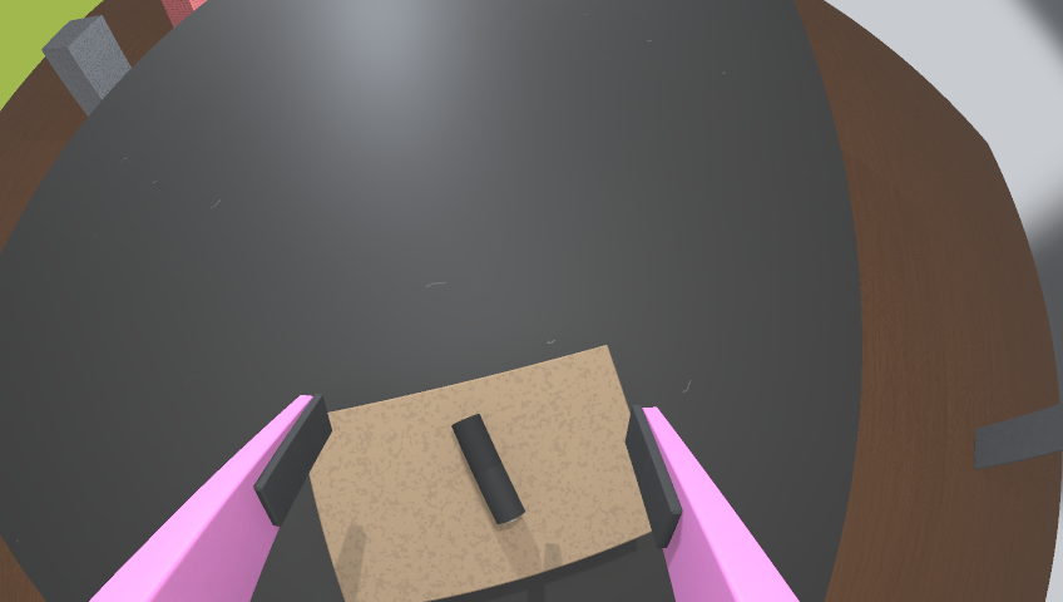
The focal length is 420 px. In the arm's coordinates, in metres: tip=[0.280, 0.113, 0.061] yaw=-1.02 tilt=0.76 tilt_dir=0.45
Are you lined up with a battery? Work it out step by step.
Battery: pixel (488, 469)
Spot straight below the gripper: (473, 440)
Gap right in the picture ~ 0.006 m
Gap up in the picture ~ -0.013 m
Picture right, in the arm's axes = (cos(yaw), sin(yaw)) = (cos(-1.02), sin(-1.02)) = (0.523, -0.852)
Picture up, in the arm's axes = (-sin(yaw), cos(yaw)) = (0.852, 0.523)
Move = gap right * picture right + gap up * picture up = 0.006 * (0.523, -0.852) + (-0.013) * (0.852, 0.523) = (-0.008, -0.012) m
New position = tip + move = (0.280, 0.113) + (-0.008, -0.012) = (0.272, 0.101) m
Distance to move = sqrt((-0.008)**2 + (-0.012)**2) = 0.014 m
Lined up (within 0.02 m)? 0.014 < 0.02, so yes
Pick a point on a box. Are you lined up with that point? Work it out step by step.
Box: pixel (434, 504)
Spot straight below the gripper: (473, 440)
Gap right in the picture ~ -0.018 m
Gap up in the picture ~ -0.031 m
Picture right, in the arm's axes = (cos(yaw), sin(yaw)) = (cos(-1.02), sin(-1.02)) = (0.523, -0.852)
Picture up, in the arm's axes = (-sin(yaw), cos(yaw)) = (0.852, 0.523)
Move = gap right * picture right + gap up * picture up = -0.018 * (0.523, -0.852) + (-0.031) * (0.852, 0.523) = (-0.036, -0.001) m
New position = tip + move = (0.280, 0.113) + (-0.036, -0.001) = (0.244, 0.112) m
Distance to move = sqrt((-0.036)**2 + (-0.001)**2) = 0.036 m
Lined up (within 0.02 m)? 0.036 >= 0.02, so no
